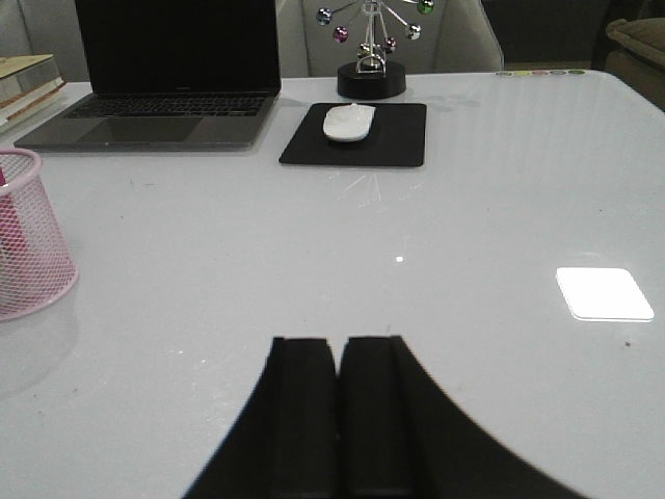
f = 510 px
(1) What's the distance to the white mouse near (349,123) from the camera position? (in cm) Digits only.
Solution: 61.9
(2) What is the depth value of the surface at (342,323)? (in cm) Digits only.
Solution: 35.5
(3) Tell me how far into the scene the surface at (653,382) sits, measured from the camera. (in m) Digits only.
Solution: 0.300
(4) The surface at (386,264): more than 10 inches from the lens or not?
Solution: Yep.
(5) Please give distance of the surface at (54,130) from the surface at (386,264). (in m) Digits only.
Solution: 0.513
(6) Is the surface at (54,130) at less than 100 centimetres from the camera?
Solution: Yep.
